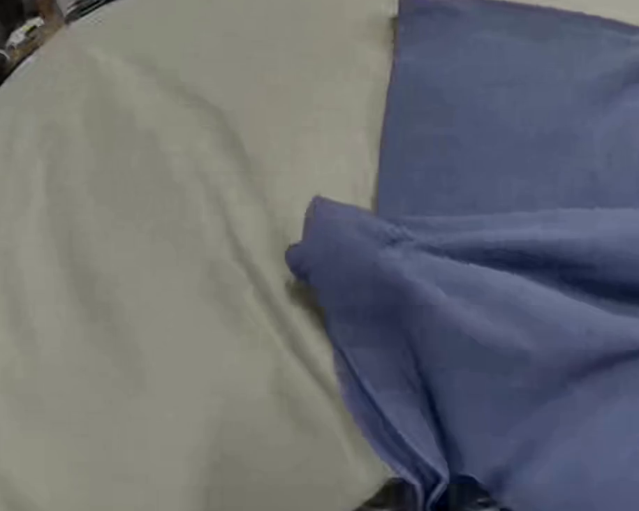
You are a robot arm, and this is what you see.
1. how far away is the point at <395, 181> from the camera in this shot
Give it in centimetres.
Roughly 17.5 centimeters.
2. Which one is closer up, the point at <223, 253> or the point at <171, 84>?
The point at <223, 253>, by the look of it.
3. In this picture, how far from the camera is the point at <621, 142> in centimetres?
17.1 centimeters.
